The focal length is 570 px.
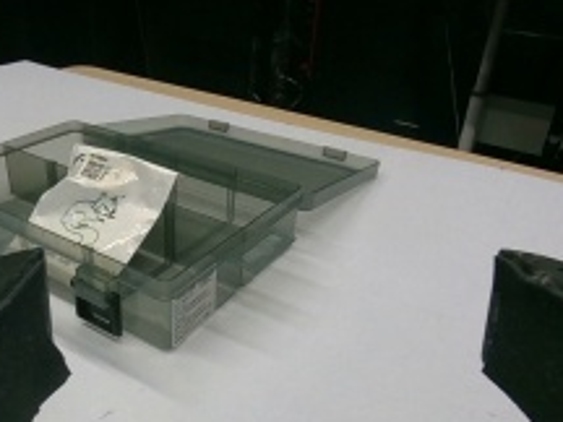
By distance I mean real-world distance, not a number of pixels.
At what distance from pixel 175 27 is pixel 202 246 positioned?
1.905 m

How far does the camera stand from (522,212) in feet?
1.422

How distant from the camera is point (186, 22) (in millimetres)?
2035

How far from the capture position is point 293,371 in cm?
25.7

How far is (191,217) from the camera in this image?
0.303m

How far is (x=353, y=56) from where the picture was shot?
2.012 m

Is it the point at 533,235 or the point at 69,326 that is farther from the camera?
the point at 533,235

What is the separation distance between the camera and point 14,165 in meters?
0.369

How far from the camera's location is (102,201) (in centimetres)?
30.3

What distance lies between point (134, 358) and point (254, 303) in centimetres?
7.4

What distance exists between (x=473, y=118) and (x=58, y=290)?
166.8 cm

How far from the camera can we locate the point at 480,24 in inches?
73.37

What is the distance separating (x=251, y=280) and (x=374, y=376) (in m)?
0.092

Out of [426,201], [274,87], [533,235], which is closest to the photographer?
[533,235]

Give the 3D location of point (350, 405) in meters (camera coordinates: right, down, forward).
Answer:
(0.029, 0.083, 0.242)

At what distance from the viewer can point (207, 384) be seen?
244 millimetres

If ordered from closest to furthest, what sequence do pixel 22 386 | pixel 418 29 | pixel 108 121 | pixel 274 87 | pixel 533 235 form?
pixel 22 386 < pixel 533 235 < pixel 108 121 < pixel 418 29 < pixel 274 87

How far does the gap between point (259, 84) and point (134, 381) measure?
191.6 centimetres

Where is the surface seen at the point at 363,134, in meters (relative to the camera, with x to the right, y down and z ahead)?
(0.079, -0.075, 0.580)

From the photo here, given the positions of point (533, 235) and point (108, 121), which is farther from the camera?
point (108, 121)

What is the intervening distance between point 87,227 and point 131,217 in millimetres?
24

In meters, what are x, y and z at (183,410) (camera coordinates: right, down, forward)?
(-0.041, 0.083, 0.229)

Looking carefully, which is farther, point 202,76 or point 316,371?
point 202,76
